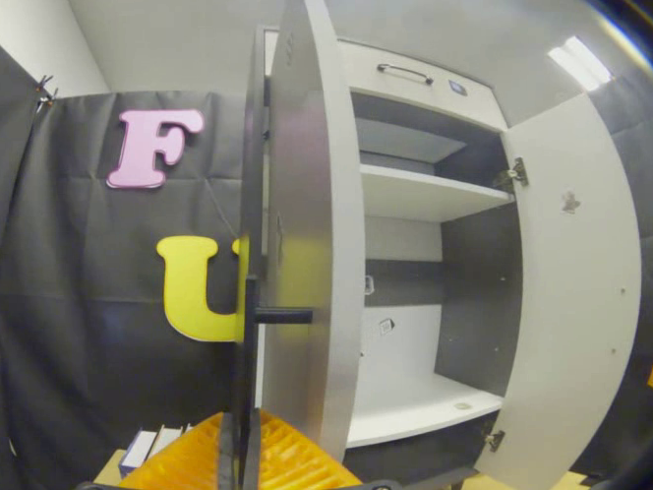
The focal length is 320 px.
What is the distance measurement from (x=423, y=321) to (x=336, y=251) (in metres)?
0.495

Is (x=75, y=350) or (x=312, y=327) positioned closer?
(x=312, y=327)

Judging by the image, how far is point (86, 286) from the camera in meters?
0.391

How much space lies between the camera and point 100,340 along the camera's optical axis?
15.49 inches

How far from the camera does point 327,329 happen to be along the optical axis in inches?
4.70

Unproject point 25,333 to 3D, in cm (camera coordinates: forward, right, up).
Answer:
(33.3, -50.6, -17.4)

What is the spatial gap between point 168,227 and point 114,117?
10.02 inches

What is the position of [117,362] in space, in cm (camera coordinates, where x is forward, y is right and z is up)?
(40.2, -33.6, -22.5)

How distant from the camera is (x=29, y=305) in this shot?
1.131 feet

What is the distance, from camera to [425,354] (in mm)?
552

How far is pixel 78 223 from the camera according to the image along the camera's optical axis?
0.392 m

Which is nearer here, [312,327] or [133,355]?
[312,327]

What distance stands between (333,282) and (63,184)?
533 mm

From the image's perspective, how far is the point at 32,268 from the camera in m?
0.357

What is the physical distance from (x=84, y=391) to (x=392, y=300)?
1.905 ft

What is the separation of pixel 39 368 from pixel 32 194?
370mm

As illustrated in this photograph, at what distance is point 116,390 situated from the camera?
1.292 ft

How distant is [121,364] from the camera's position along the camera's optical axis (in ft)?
1.325

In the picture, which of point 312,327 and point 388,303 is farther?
point 388,303

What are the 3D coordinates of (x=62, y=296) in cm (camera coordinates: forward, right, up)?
(37.3, -42.4, -9.5)

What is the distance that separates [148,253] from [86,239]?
0.112 meters
